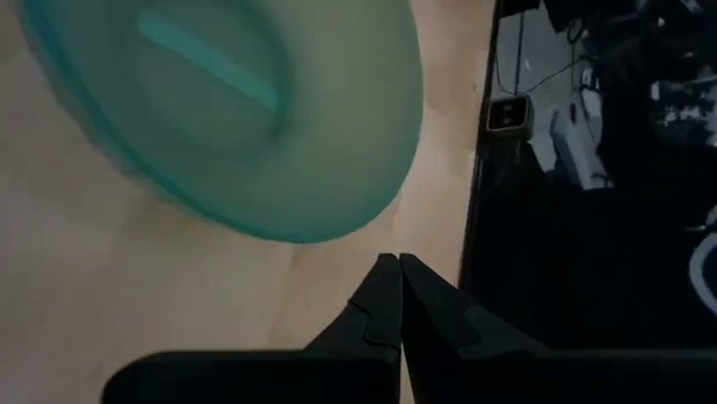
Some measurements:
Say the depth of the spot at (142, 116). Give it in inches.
6.7 inches.
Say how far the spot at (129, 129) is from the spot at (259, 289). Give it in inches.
4.1 inches.
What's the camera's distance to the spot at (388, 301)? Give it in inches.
2.9 inches.
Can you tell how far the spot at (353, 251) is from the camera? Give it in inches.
11.0 inches.
